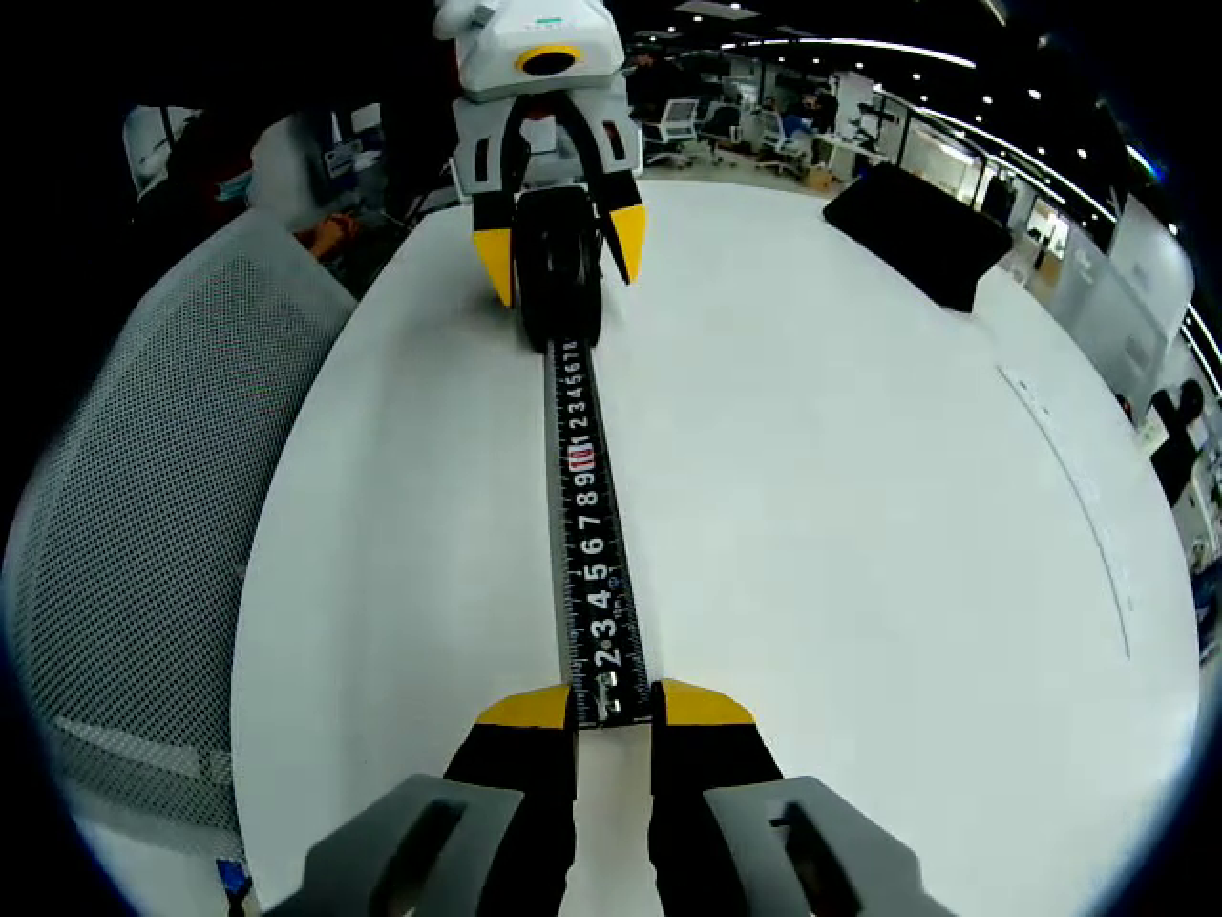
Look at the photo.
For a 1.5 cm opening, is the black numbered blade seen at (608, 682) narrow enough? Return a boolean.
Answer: false
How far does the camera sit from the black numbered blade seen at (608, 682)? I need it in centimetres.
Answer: 11.3 cm
